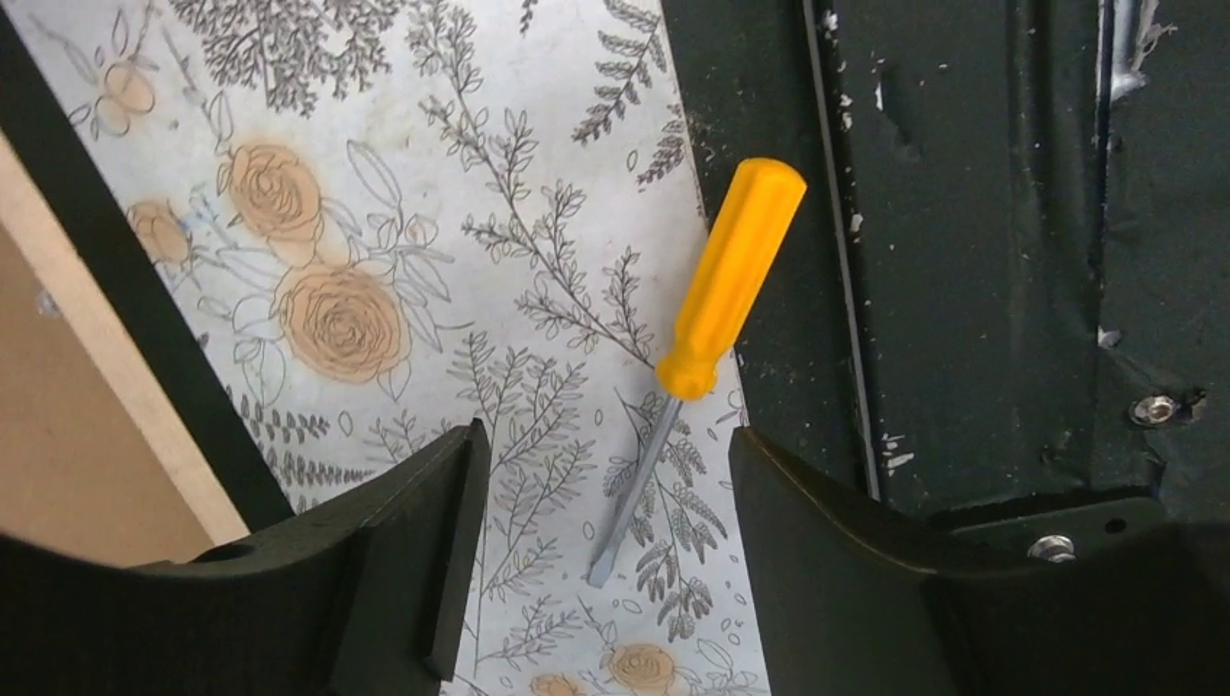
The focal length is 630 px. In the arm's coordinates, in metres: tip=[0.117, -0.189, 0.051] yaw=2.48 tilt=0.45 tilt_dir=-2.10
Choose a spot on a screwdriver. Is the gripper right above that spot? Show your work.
Screwdriver: at (762, 202)
Where the gripper would land: (620, 357)
Error right in the picture ≈ 0.035 m
Error up in the picture ≈ 0.050 m
Picture right, in the arm's axes = (cos(yaw), sin(yaw)) = (cos(2.48), sin(2.48)) = (-0.789, 0.614)
Picture up, in the arm's axes = (-sin(yaw), cos(yaw)) = (-0.614, -0.789)
Move = error right × picture right + error up × picture up = 0.035 × (-0.789, 0.614) + 0.050 × (-0.614, -0.789) = (-0.058, -0.018) m
New position = tip + move = (0.117, -0.189) + (-0.058, -0.018) = (0.059, -0.207) m
Distance to move = √((-0.058)² + (-0.018)²) = 0.061 m
Lined up (within 0.02 m)? 0.061 ≥ 0.02, so no
